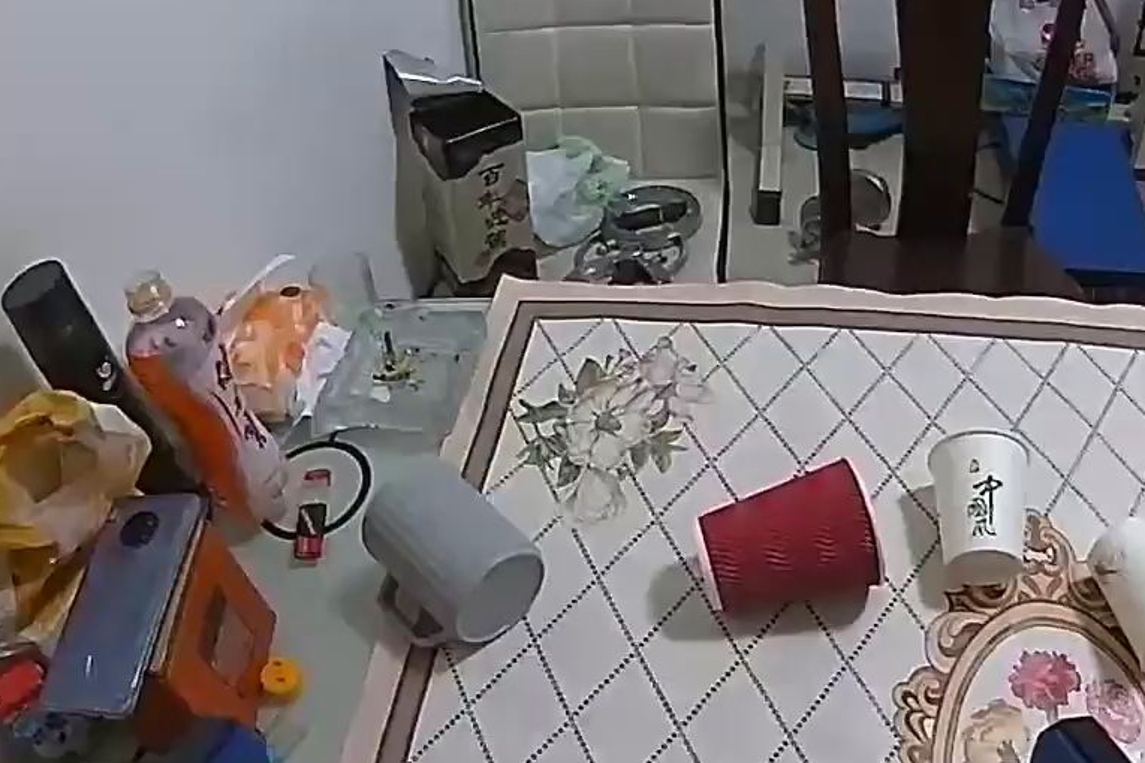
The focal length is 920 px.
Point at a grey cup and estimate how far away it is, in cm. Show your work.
Pixel: (467, 570)
Endpoints: (390, 473), (502, 630)
Span in pixels = √((502 − 390)² + (630 − 473)²) = 193 px
Actual span ≈ 12.6 cm
Distance from the camera = focal length × actual span / span in pixels = 920 × 12.6 / 193 = 60.1 cm
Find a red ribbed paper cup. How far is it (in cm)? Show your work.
Pixel: (791, 543)
Endpoints: (704, 565), (871, 521)
Span in pixels = √((871 − 704)² + (565 − 521)²) = 173 px
Actual span ≈ 10.5 cm
Distance from the camera = focal length × actual span / span in pixels = 920 × 10.5 / 173 = 55.8 cm
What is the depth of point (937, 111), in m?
1.228
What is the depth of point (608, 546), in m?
0.636
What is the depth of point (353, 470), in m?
0.708
